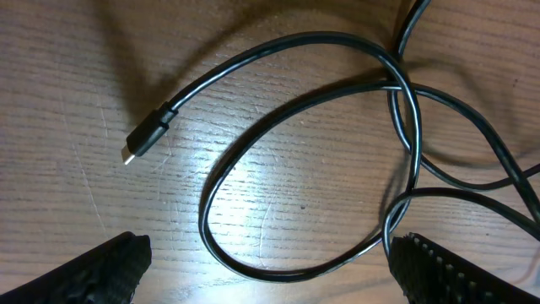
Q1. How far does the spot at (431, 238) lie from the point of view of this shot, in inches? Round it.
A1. 8 inches.

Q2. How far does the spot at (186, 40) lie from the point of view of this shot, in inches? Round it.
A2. 4 inches.

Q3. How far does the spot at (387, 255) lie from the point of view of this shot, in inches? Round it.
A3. 7 inches.

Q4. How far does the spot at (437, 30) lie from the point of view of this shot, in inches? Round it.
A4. 5 inches.

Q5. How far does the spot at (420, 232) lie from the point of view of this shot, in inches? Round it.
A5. 7 inches.

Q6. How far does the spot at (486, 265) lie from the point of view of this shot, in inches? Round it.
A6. 9 inches.

